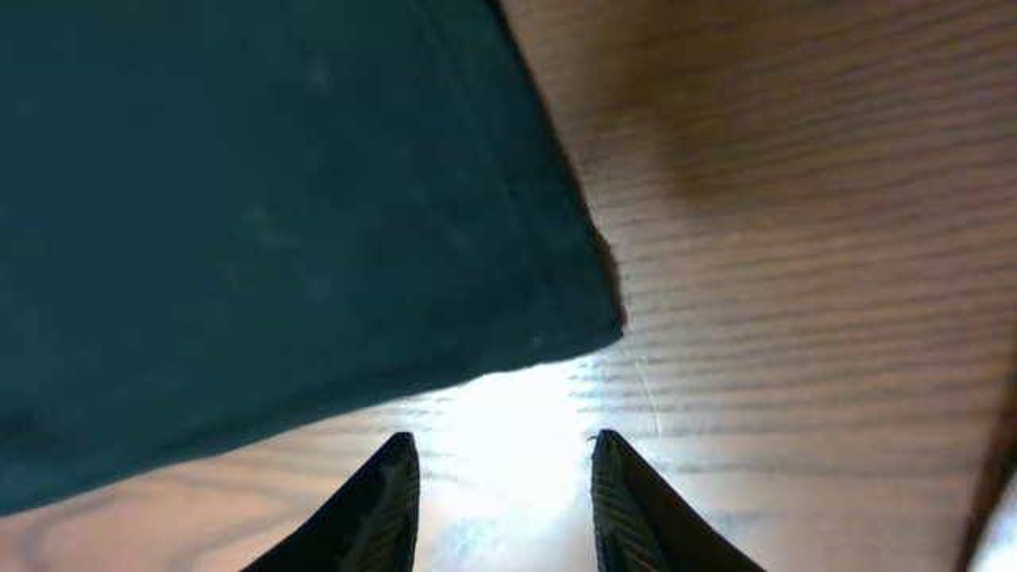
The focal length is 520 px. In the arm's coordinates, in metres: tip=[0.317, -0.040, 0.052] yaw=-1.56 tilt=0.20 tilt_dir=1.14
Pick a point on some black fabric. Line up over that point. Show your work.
Black fabric: at (297, 248)
Going straight down, the gripper lands at: (545, 325)
Offset right in the image ~ -0.080 m
Offset up in the image ~ 0.020 m
Image right, in the arm's axes = (cos(yaw), sin(yaw)) = (cos(-1.56), sin(-1.56)) = (0.011, -1.000)
Image up, in the arm's axes = (-sin(yaw), cos(yaw)) = (1.000, 0.011)
Move = offset right * image right + offset up * image up = -0.080 * (0.011, -1.000) + 0.020 * (1.000, 0.011) = (0.019, 0.080) m
Target = tip + move = (0.317, -0.040) + (0.019, 0.080) = (0.336, 0.040) m
Distance to move = sqrt(0.019**2 + 0.080**2) = 0.082 m
Lined up before the move (within 0.02 m)? 0.082 >= 0.02, so no
